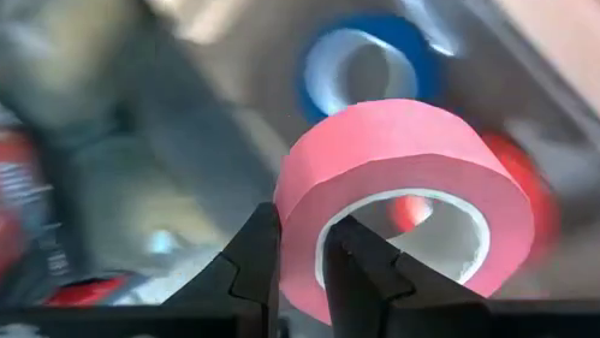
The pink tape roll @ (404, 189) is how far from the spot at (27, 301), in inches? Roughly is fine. 28 in.
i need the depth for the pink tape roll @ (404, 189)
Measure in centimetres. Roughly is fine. 9 cm.
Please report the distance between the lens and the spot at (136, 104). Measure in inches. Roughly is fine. 23 in.
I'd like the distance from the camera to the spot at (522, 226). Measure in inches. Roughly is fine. 4 in.
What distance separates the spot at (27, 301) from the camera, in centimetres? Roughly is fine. 59 cm.
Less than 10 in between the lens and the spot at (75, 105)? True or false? False.
